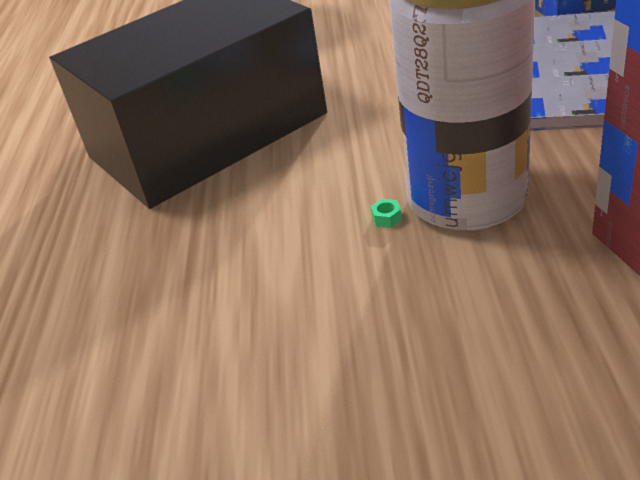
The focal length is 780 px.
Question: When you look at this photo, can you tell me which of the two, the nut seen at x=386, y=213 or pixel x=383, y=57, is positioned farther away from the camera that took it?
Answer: pixel x=383, y=57

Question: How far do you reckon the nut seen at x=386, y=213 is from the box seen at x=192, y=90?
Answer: 14.5 cm

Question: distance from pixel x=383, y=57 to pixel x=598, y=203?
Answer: 26.3 cm

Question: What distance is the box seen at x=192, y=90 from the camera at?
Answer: 48.3 cm

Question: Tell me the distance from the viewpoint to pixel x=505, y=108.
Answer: 38.8 cm

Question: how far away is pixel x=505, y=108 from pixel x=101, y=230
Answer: 26.1 cm

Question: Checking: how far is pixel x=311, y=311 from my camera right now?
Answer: 41.0 cm

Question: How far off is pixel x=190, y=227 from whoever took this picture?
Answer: 48.2 cm

